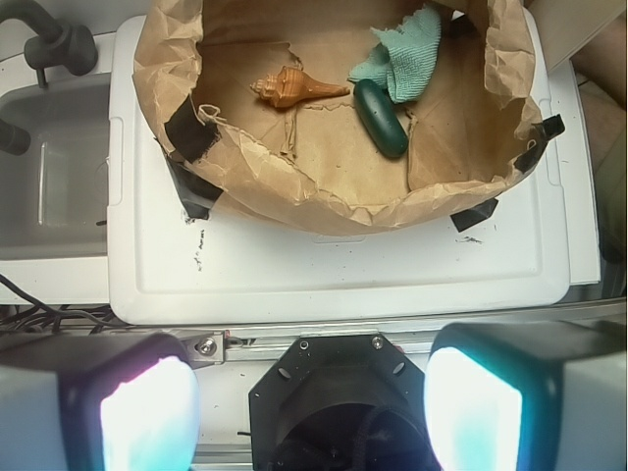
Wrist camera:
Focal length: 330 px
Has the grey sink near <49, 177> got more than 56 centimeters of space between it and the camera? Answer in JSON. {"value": false}
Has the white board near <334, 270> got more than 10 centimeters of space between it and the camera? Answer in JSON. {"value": true}
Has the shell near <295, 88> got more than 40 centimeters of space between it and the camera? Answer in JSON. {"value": false}
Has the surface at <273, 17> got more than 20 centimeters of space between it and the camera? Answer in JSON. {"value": true}
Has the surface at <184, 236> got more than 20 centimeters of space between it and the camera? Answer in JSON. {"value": true}
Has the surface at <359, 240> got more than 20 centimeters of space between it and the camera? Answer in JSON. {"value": true}
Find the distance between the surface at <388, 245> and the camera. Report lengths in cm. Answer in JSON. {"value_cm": 28.2}
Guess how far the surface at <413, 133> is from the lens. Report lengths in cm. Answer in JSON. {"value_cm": 28.2}
